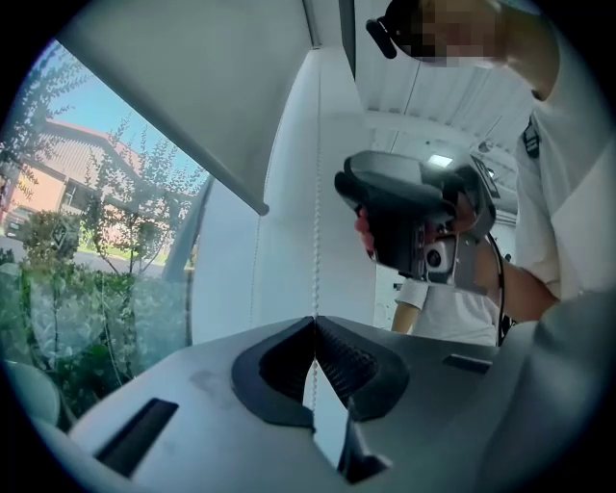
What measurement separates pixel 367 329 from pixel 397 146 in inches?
90.57

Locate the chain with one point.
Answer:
[318,193]

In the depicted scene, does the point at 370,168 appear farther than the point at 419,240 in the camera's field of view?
No

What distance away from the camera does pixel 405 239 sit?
5.43 inches

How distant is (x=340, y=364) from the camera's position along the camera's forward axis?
0.239 ft

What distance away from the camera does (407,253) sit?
5.49 inches

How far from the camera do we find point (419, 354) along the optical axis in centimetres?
4.5

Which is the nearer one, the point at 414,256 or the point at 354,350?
the point at 354,350

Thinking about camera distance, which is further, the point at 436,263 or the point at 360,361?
the point at 436,263

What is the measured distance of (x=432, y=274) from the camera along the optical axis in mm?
117

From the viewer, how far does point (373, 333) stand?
71 millimetres

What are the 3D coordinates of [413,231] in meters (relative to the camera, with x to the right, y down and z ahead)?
(0.110, -0.016, 0.135)

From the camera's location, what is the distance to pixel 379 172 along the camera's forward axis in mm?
91

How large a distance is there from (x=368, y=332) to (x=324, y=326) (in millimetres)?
28

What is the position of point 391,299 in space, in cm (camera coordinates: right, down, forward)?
(138.2, 90.6, 219.1)

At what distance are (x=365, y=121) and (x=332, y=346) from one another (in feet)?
5.96

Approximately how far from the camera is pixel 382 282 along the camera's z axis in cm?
234.4

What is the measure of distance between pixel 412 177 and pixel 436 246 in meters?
0.07
